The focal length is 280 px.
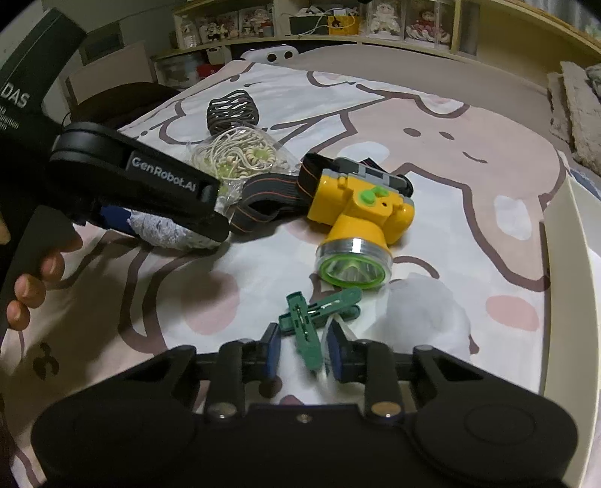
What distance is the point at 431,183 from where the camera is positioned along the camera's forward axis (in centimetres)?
24.5

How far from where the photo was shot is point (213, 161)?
22.8 centimetres

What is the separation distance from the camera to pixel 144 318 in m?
0.164

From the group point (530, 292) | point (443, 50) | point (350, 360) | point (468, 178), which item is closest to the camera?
point (350, 360)

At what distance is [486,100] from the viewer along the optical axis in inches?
17.79

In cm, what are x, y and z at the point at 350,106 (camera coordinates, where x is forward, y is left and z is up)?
(35.7, -6.2, 22.2)

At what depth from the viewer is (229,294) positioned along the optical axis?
0.179m

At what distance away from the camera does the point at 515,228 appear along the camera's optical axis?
20.3cm

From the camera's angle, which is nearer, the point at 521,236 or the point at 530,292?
the point at 530,292

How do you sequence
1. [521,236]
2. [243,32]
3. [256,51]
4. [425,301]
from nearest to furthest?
[425,301] < [521,236] < [256,51] < [243,32]

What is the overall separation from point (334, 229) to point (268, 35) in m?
1.196

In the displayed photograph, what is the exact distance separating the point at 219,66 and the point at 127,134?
1.138m

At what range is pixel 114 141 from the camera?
8.3 centimetres

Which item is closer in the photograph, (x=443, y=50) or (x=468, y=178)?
(x=468, y=178)

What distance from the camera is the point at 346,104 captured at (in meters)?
0.362

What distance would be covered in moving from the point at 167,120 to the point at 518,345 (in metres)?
0.507

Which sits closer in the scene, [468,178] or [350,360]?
[350,360]

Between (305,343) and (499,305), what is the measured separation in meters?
0.140

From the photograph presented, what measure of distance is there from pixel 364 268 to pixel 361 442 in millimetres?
124

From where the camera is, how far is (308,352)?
0.418 feet

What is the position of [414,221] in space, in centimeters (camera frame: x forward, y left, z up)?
(21.7, -8.9, 3.2)

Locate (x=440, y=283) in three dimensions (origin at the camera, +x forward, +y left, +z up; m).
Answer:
(0.141, -0.073, -0.013)

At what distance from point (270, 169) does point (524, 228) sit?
24.0 cm
